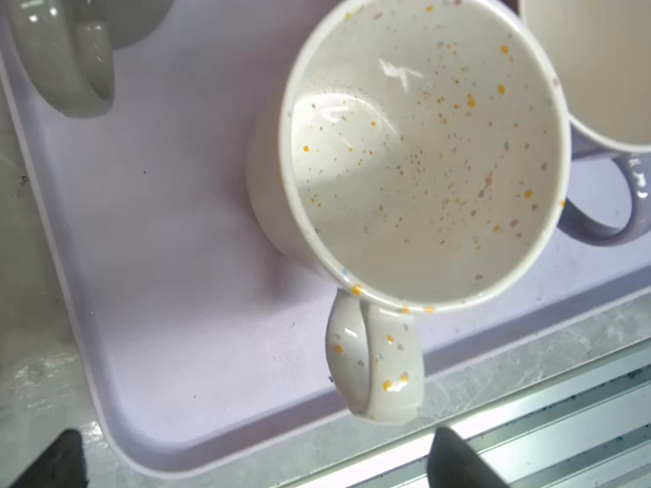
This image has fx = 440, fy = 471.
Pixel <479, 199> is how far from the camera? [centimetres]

16.6 cm

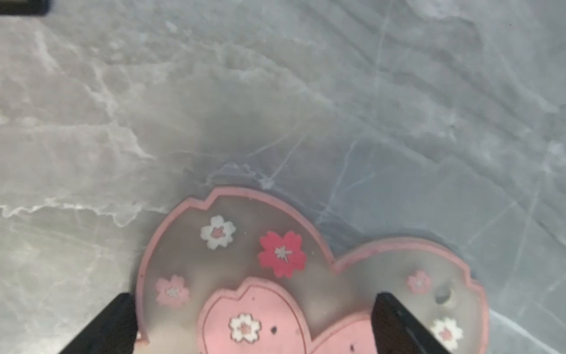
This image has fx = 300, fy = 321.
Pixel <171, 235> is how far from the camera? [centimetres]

9.5 cm

